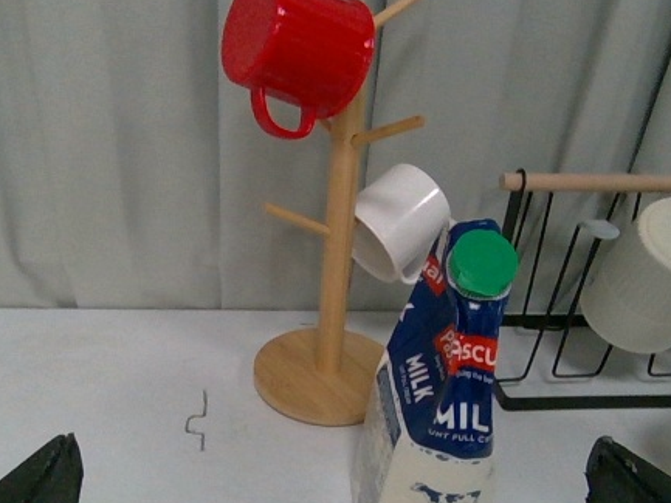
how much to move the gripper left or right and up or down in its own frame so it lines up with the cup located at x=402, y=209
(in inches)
Right 4 inches, down 4 inches
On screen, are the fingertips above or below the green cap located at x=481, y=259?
Below
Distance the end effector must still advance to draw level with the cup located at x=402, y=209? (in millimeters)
356 millimeters
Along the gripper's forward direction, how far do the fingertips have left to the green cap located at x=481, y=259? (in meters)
0.18 meters
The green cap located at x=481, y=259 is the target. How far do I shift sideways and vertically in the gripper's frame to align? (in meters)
Right 0.09 meters, down 0.05 meters
